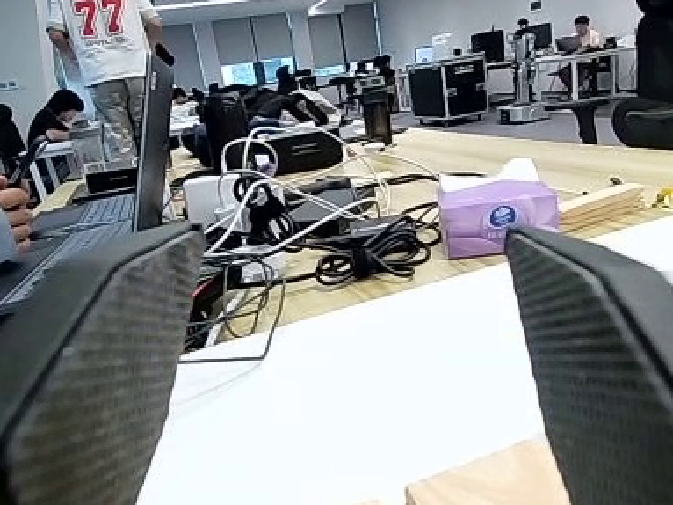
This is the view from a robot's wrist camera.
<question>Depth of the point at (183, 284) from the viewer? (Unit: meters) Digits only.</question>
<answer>0.094</answer>
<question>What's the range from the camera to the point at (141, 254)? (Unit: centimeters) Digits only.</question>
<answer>7.8</answer>
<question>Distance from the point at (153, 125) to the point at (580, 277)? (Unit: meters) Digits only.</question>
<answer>0.599</answer>
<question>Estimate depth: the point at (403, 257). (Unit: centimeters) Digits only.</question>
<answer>60.4</answer>
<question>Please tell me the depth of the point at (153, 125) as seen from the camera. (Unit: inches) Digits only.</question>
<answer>23.6</answer>
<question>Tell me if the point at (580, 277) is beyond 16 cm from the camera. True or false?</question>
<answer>False.</answer>
